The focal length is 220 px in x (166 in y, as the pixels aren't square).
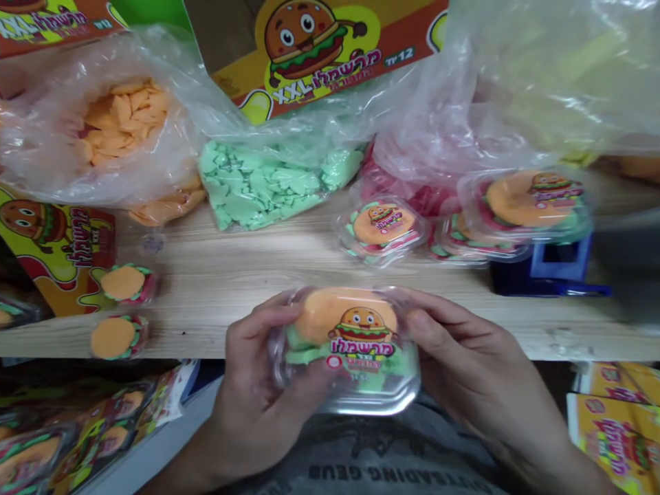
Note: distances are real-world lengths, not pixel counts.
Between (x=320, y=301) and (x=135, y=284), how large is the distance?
0.287m

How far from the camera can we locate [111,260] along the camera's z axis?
0.981 feet

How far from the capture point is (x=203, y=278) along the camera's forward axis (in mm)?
303

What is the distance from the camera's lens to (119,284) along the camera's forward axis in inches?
10.04

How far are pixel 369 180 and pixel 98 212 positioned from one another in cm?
43.9

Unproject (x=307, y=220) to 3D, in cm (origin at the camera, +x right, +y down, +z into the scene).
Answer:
(-3.6, -5.5, 32.5)

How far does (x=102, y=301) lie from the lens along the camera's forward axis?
0.879 ft

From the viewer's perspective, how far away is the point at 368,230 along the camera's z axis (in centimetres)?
23.3

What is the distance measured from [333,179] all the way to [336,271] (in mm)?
169

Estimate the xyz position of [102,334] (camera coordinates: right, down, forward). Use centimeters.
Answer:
(-29.7, 15.2, 24.2)

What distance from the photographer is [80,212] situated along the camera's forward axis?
0.273 metres

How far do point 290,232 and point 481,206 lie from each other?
22.2 cm

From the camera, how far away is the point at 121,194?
8.82 inches

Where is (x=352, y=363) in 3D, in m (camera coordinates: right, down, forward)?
(0.010, 0.070, 0.102)

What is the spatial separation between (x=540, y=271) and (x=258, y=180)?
13.99 inches

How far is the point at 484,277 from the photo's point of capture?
309mm

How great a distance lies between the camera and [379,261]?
0.291 meters

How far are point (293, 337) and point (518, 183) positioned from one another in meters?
0.220
